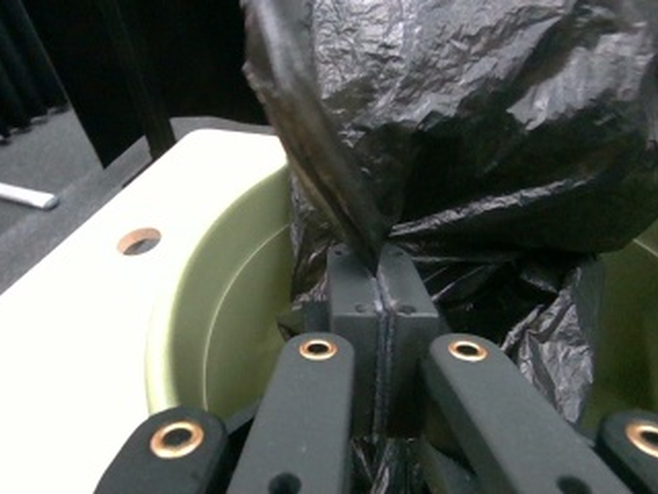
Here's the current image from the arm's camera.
(1) What is the direct line distance between pixel [11, 62] and pixel [25, 79] (meters)?
Solution: 0.09 metres
(2) depth of pixel [535, 252]
Report lengths in meters.
Solution: 0.14 metres
(3) Tell which is farther away: pixel [241, 184] or pixel [11, 62].
Solution: pixel [11, 62]
(4) Is pixel [25, 79] farther from the camera than pixel [118, 128], or is it the other way around?
Solution: pixel [25, 79]
(5) Which is nearer to the camera, would you say: pixel [227, 365] or pixel [33, 110]?
Solution: pixel [227, 365]
